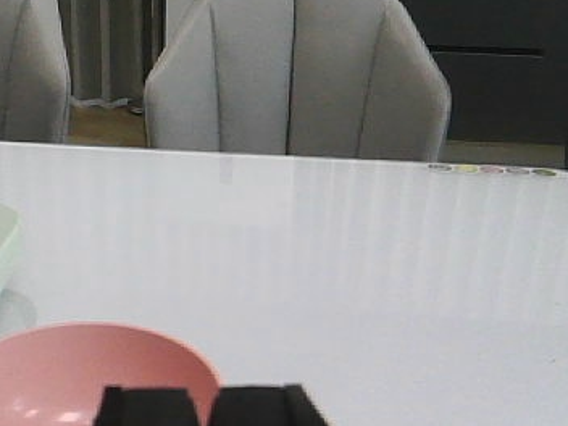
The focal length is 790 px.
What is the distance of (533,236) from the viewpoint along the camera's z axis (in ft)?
2.43

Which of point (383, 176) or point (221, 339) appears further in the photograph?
point (383, 176)

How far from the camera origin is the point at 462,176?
2.914 feet

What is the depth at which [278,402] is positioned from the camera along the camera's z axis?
11.0cm

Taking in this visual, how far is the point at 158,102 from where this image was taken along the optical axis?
1.23 meters

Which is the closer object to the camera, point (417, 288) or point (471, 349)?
point (471, 349)

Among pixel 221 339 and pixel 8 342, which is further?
pixel 221 339

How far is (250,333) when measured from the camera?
536 mm

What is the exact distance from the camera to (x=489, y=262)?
681 millimetres

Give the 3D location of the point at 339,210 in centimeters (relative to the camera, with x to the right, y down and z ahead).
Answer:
(5.2, -0.2, 76.9)

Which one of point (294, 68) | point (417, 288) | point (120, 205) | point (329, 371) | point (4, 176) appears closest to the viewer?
point (329, 371)

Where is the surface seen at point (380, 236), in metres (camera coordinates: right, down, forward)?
(0.084, 0.021, 0.716)

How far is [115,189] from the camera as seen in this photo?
2.537 feet

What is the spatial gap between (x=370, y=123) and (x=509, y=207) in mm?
528

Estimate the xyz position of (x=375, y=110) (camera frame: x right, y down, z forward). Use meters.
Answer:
(0.144, -0.164, 1.308)

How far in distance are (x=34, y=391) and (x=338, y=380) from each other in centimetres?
19.0

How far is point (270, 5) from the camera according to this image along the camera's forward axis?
1.34 metres

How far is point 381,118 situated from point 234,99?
0.788ft

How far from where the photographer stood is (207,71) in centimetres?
129.8

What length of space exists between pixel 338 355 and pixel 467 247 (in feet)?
0.76

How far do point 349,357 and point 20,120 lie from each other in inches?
36.69

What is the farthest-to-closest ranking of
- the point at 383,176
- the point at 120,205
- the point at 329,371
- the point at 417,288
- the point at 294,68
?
the point at 294,68 > the point at 383,176 > the point at 120,205 > the point at 417,288 > the point at 329,371

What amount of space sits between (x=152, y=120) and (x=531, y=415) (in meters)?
0.87
